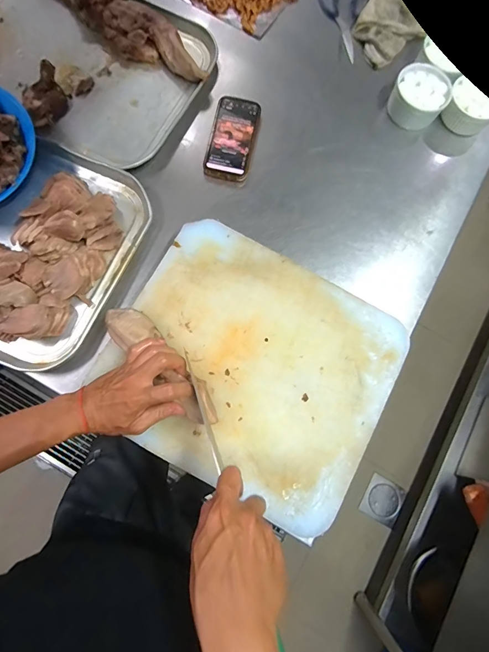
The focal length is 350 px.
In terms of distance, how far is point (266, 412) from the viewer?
0.51m

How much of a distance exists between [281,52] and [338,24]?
15.0 centimetres

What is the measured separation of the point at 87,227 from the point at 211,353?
0.28 m

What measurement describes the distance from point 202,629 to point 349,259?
54.2 centimetres

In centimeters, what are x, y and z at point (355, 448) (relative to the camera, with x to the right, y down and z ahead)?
(15.9, 17.4, 50.3)

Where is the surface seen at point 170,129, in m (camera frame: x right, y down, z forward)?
(-0.133, -0.355, 0.638)

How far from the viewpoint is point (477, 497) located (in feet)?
3.42

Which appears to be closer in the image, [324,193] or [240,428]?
[240,428]

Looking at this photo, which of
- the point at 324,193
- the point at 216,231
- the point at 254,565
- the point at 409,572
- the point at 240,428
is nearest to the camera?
the point at 254,565

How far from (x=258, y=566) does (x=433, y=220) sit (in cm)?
63.3

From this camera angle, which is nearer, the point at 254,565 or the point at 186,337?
the point at 254,565

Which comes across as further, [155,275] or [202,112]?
[202,112]

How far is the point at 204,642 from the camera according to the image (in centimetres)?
26.7

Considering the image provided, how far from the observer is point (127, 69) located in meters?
0.67

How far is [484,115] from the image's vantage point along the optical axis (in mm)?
649

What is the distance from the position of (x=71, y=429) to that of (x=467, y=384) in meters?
1.49

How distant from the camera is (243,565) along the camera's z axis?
0.975ft

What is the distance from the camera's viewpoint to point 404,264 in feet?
2.06

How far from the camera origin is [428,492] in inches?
49.85

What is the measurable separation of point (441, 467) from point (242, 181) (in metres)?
1.25

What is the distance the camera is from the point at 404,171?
68.2 cm

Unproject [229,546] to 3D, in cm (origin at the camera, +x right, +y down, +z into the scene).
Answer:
(-1.3, 18.9, 30.3)

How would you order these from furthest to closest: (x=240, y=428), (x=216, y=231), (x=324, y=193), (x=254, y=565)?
1. (x=324, y=193)
2. (x=216, y=231)
3. (x=240, y=428)
4. (x=254, y=565)
